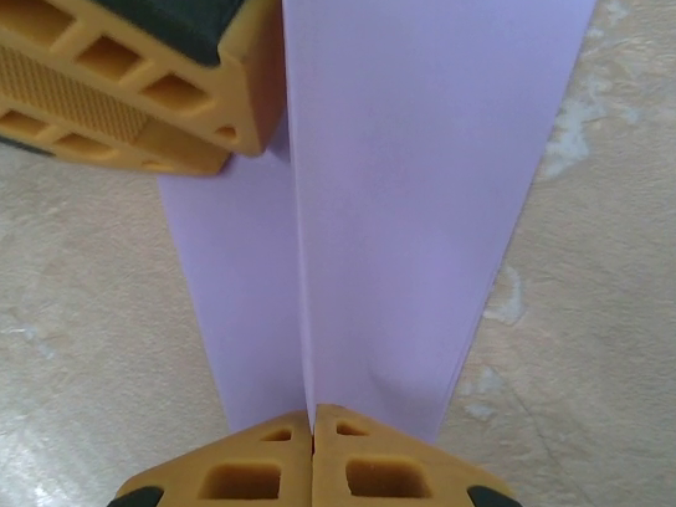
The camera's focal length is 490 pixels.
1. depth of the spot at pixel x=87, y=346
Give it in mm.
106 mm.
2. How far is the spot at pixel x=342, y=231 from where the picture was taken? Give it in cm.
11.3 cm.
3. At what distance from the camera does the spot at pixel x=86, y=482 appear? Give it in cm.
9.8 cm.
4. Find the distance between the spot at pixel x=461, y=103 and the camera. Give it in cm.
12.5 cm.
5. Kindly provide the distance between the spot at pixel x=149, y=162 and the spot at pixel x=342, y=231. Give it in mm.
45 mm.
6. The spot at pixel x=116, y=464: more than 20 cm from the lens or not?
Nope.
